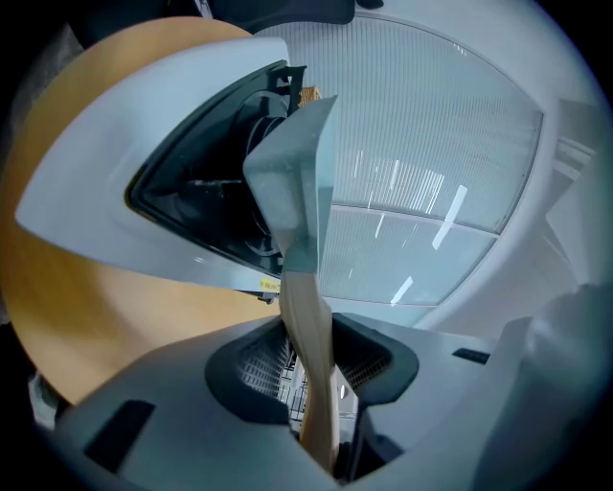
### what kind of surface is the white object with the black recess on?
a rounded, wood-coloured tabletop

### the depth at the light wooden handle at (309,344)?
74 mm.

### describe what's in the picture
A fisheye view of a gripper holding a tool with a pale handle and a flat grey blade, with a white object with a black recessed area behind it and a large ribbed, glossy panel to the right.

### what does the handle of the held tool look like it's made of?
light-coloured wood

